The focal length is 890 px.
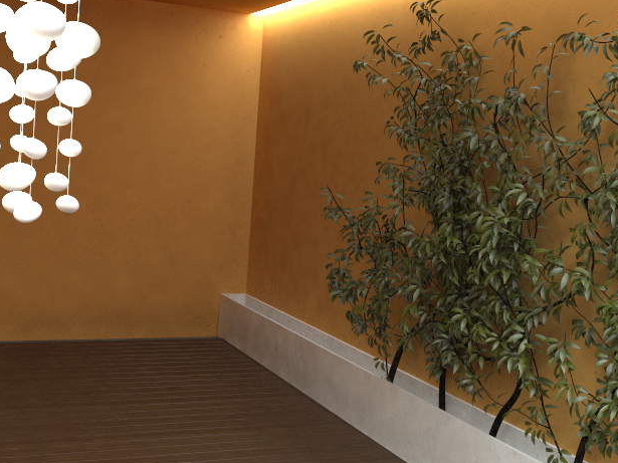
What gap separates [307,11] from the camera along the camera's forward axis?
7260 mm

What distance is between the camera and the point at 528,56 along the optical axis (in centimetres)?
471

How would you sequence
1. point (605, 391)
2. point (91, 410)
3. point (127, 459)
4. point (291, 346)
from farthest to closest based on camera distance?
point (291, 346) → point (91, 410) → point (127, 459) → point (605, 391)

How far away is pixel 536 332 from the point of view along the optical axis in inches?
183

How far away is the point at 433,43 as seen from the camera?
5.54 m

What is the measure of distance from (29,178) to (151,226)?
5078mm

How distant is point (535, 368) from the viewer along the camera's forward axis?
183 inches

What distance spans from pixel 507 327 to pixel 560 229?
552 mm

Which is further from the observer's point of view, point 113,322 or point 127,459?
point 113,322

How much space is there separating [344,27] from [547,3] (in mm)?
2321

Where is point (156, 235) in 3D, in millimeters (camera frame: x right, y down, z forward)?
(-1369, 35, 7953)

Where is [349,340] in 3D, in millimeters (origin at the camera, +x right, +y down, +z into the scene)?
(286, 782, 6486)

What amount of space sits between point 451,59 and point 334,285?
5.40ft

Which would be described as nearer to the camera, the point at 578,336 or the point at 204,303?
the point at 578,336

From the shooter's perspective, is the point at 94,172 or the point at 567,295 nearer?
the point at 567,295

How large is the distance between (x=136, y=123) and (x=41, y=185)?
0.98 meters

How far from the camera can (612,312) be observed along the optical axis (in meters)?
3.81

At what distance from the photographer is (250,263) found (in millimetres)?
8289

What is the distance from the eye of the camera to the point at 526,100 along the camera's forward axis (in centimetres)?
426

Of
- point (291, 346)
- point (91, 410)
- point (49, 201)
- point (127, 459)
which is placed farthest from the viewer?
point (49, 201)

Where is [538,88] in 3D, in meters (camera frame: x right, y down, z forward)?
(1.19, -0.74, 4.64)

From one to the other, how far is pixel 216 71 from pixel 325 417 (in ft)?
11.4

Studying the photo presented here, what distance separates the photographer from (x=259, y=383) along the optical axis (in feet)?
22.1
